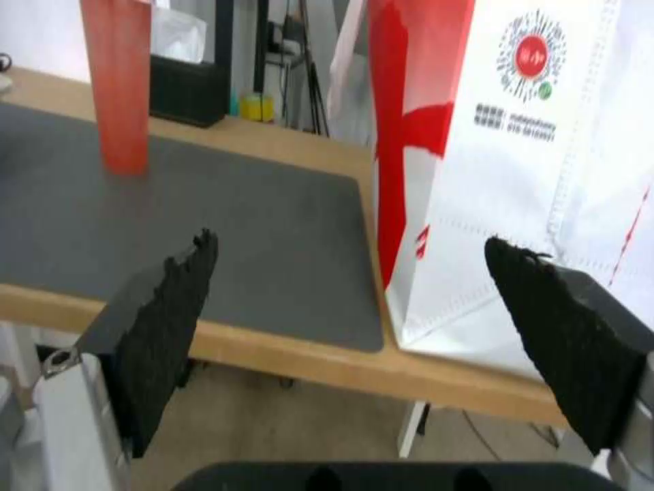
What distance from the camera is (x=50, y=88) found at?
2.417ft

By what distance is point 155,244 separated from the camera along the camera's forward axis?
1.175ft

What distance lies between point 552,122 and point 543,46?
0.133ft

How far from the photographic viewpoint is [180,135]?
0.66 meters

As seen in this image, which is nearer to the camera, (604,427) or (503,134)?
(604,427)

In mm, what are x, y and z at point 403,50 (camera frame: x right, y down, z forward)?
(64, -122, 277)

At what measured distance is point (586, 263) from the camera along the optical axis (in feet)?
0.83

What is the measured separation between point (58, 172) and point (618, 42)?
0.60m

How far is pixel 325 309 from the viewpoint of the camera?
331 millimetres

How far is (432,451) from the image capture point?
1.22 metres

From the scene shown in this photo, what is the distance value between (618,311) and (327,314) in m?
0.26

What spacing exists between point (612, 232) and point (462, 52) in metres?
0.15

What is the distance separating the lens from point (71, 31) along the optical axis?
821mm

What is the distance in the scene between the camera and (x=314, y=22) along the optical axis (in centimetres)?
274.5

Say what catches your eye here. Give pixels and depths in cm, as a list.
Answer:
- bag (511, 170): 24.9 cm

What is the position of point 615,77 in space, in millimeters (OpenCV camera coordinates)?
(198, -86, 225)

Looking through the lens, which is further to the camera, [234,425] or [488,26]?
[234,425]

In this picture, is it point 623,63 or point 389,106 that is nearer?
point 623,63
